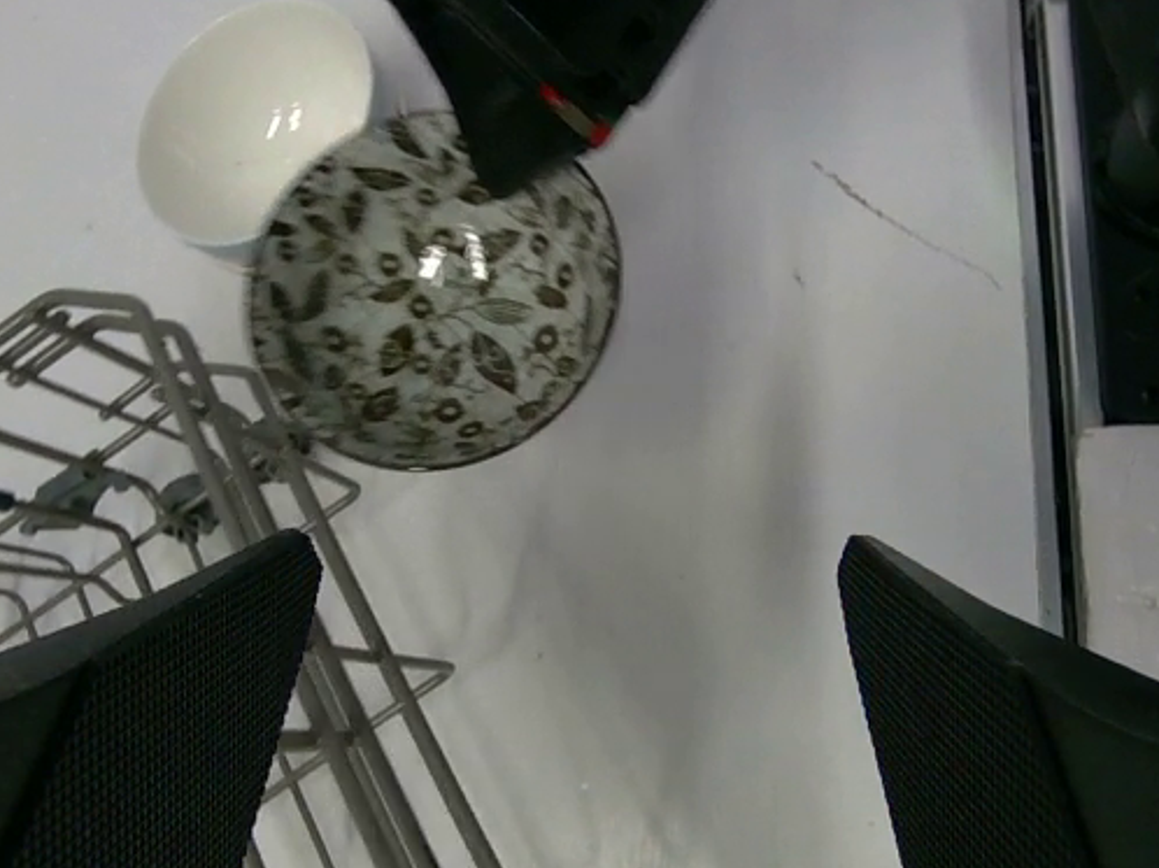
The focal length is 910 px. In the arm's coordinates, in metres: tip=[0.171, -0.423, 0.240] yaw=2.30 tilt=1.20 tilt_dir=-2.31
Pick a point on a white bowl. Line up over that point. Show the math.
White bowl: pixel (266, 91)
Where the gripper would land: (746, 663)
Offset right in the picture: about -0.211 m
Offset up in the picture: about 0.258 m
Picture right, in the arm's axes = (cos(yaw), sin(yaw)) = (cos(2.30), sin(2.30)) = (-0.666, 0.746)
Picture up, in the arm's axes = (-sin(yaw), cos(yaw)) = (-0.746, -0.666)
Move = offset right * picture right + offset up * picture up = -0.211 * (-0.666, 0.746) + 0.258 * (-0.746, -0.666) = (-0.052, -0.329) m
New position = tip + move = (0.171, -0.423) + (-0.052, -0.329) = (0.119, -0.752) m
Length of the move = sqrt((-0.052)^2 + (-0.329)^2) = 0.333 m
Lined up already (within 0.02 m)? 0.333 >= 0.02, so no
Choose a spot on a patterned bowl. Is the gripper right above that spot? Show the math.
Patterned bowl: pixel (431, 317)
Where the gripper would land: (746, 663)
Offset right in the picture: about -0.095 m
Offset up in the picture: about 0.111 m
Picture right, in the arm's axes = (cos(yaw), sin(yaw)) = (cos(2.30), sin(2.30)) = (-0.666, 0.746)
Picture up, in the arm's axes = (-sin(yaw), cos(yaw)) = (-0.746, -0.666)
Move = offset right * picture right + offset up * picture up = -0.095 * (-0.666, 0.746) + 0.111 * (-0.746, -0.666) = (-0.020, -0.145) m
New position = tip + move = (0.171, -0.423) + (-0.020, -0.145) = (0.151, -0.568) m
Length of the move = sqrt((-0.020)^2 + (-0.145)^2) = 0.146 m
Lined up (within 0.02 m)? 0.146 >= 0.02, so no
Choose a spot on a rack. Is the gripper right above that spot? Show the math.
Rack: pixel (38, 568)
Where the gripper would land: (746, 663)
Offset right in the picture: about -0.342 m
Offset up in the picture: about 0.044 m
Picture right, in the arm's axes = (cos(yaw), sin(yaw)) = (cos(2.30), sin(2.30)) = (-0.666, 0.746)
Picture up, in the arm's axes = (-sin(yaw), cos(yaw)) = (-0.746, -0.666)
Move = offset right * picture right + offset up * picture up = -0.342 * (-0.666, 0.746) + 0.044 * (-0.746, -0.666) = (0.195, -0.284) m
New position = tip + move = (0.171, -0.423) + (0.195, -0.284) = (0.366, -0.707) m
Length of the move = sqrt(0.195^2 + (-0.284)^2) = 0.345 m
Lined up (within 0.02 m)? 0.345 >= 0.02, so no
